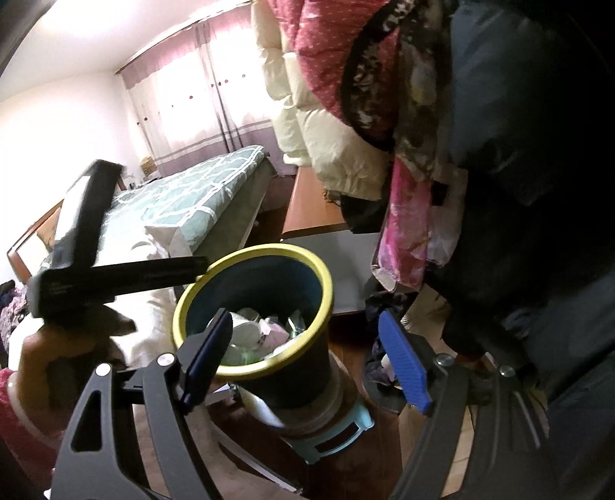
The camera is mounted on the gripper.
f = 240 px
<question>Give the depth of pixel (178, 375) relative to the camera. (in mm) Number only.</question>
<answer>68</answer>
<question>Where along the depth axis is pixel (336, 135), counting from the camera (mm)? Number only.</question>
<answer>246</answer>
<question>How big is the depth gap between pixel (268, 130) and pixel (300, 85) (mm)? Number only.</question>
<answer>2342</answer>
